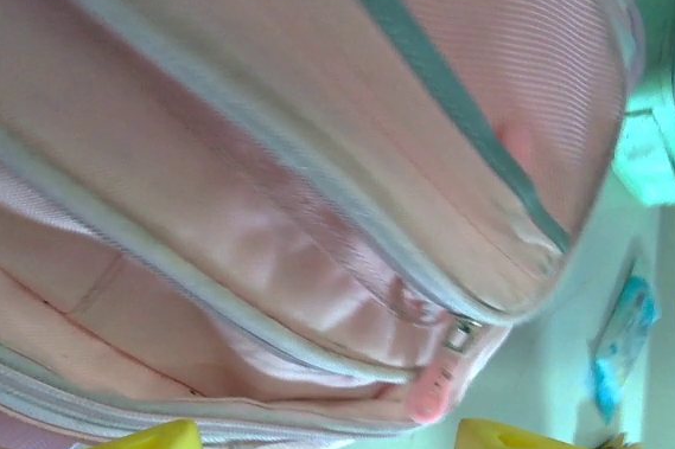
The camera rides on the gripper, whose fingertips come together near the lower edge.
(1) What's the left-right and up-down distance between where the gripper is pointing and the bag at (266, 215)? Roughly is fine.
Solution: For a straight-on approach to the bag at (266, 215), shift the end effector 2 cm to the left and 3 cm up.
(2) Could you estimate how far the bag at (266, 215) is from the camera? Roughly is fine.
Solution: The depth of the bag at (266, 215) is 13 cm.
